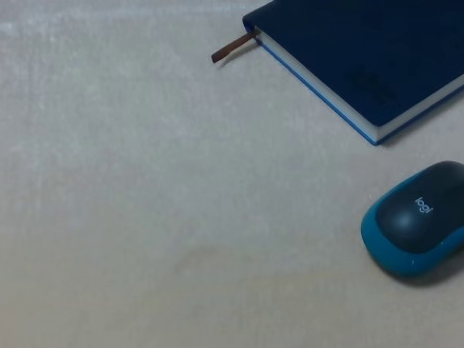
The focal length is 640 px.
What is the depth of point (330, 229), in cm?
41.3
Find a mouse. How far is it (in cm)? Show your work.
Pixel: (436, 218)
Endpoints: (409, 178), (454, 255)
Size in the image = √((454 − 409)² + (255 − 178)²) = 89 px
Actual size ≈ 5.4 cm
Depth = focal length × actual size ÷ size in the image = 640 × 5.4 ÷ 89 = 38.8 cm
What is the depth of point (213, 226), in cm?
41.7
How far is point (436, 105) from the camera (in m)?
0.462
